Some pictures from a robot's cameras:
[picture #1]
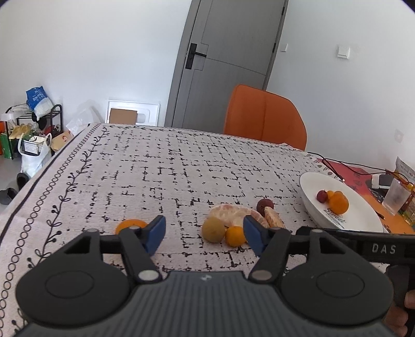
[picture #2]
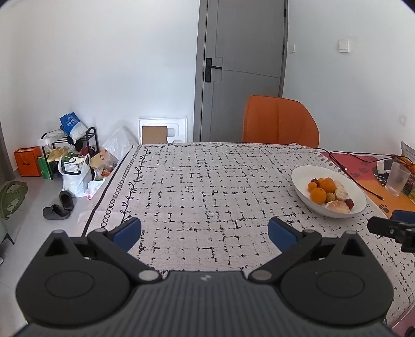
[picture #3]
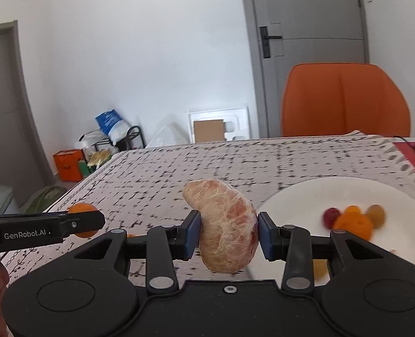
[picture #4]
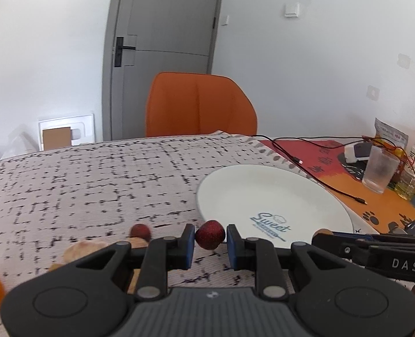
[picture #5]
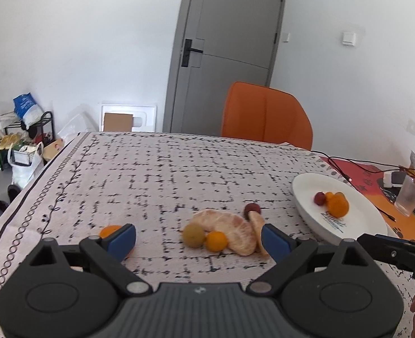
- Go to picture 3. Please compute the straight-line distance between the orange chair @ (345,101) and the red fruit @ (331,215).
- roughly 61.9cm
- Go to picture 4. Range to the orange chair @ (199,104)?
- That's 82.8cm.
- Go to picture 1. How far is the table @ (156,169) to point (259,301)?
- Roughly 28.2cm.
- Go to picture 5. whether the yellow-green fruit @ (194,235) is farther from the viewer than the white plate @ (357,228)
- no
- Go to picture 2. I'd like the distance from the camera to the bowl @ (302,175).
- I'd estimate 44.5cm.
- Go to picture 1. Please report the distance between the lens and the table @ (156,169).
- That's 30.7cm.
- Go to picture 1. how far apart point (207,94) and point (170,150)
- The distance is about 139.9cm.
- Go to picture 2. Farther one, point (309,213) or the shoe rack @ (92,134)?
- The shoe rack @ (92,134) is the more distant one.
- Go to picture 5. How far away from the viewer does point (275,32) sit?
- 151.4cm from the camera.
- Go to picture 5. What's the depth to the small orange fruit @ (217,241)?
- I'd say 22.3cm.
